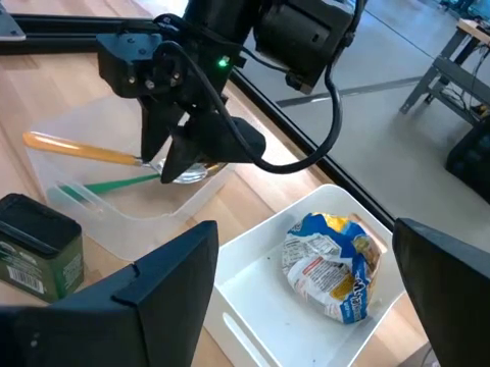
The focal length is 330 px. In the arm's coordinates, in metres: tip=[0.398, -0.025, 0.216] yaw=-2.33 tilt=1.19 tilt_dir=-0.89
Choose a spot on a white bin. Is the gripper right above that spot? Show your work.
White bin: at (263, 312)
Going straight down, the gripper lands: below the image
Error right in the image ≈ 0.044 m
Error up in the image ≈ 0.084 m
Image right, in the arm's axes = (cos(yaw), sin(yaw)) = (cos(-2.33), sin(-2.33)) = (-0.688, -0.725)
Image up, in the arm's axes = (-sin(yaw), cos(yaw)) = (0.725, -0.688)
Move = error right · image right + error up · image up = 0.044 · (-0.688, -0.725) + 0.084 · (0.725, -0.688) = (0.031, -0.090) m
New position = tip + move = (0.398, -0.025) + (0.031, -0.090) = (0.429, -0.115) m
Distance to move = √(0.031² + (-0.090)²) = 0.095 m
Lined up (within 0.02 m)? 0.095 ≥ 0.02, so no
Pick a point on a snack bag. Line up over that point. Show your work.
Snack bag: at (326, 264)
Going straight down, the gripper lands: below the image
Error right in the image ≈ 0.085 m
Error up in the image ≈ 0.107 m
Image right, in the arm's axes = (cos(yaw), sin(yaw)) = (cos(-2.33), sin(-2.33)) = (-0.688, -0.725)
Image up, in the arm's axes = (-sin(yaw), cos(yaw)) = (0.725, -0.688)
Move = error right · image right + error up · image up = 0.085 · (-0.688, -0.725) + 0.107 · (0.725, -0.688) = (0.019, -0.135) m
New position = tip + move = (0.398, -0.025) + (0.019, -0.135) = (0.417, -0.160) m
Distance to move = √(0.019² + (-0.135)²) = 0.136 m
Already lined up (within 0.02 m)? 0.136 ≥ 0.02, so no
